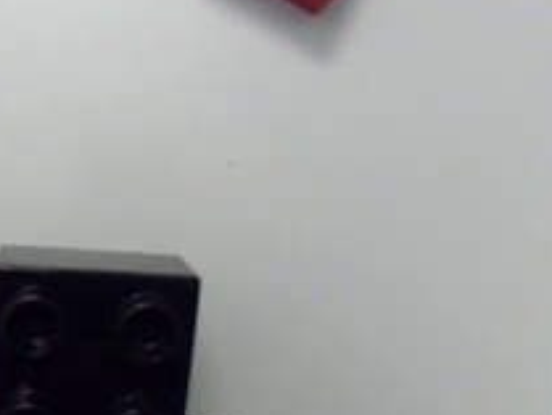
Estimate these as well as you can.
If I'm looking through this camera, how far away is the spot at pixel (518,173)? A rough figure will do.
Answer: 0.15m
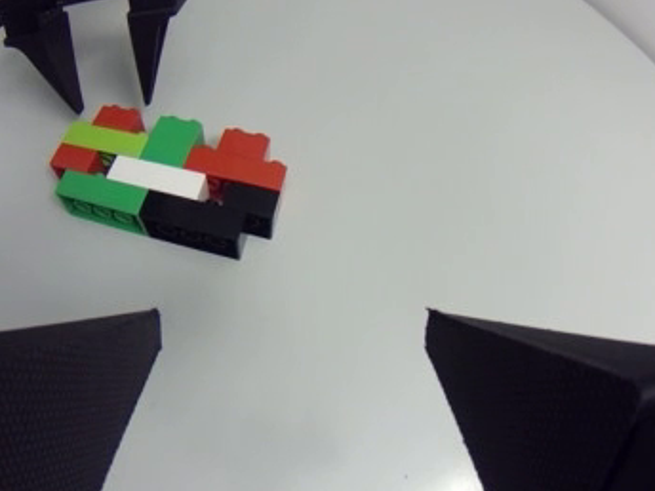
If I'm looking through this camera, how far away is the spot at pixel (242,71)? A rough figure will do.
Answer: 0.34m
